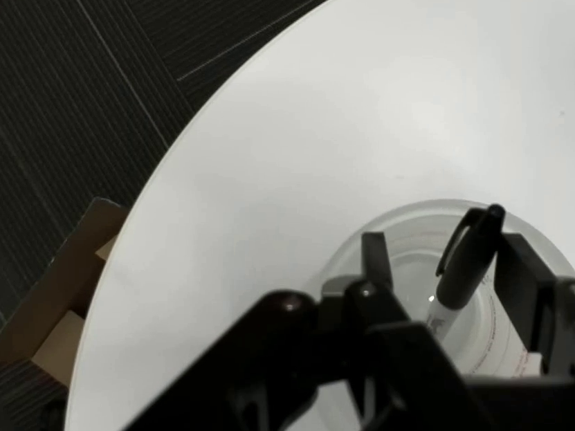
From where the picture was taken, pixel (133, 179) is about 102.3 cm away.
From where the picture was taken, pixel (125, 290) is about 28.9 cm away.
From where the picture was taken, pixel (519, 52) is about 26.3 cm away.
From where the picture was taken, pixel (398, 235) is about 26.7 cm away.
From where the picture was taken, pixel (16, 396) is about 105.1 cm away.
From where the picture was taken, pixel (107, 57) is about 102.6 cm away.
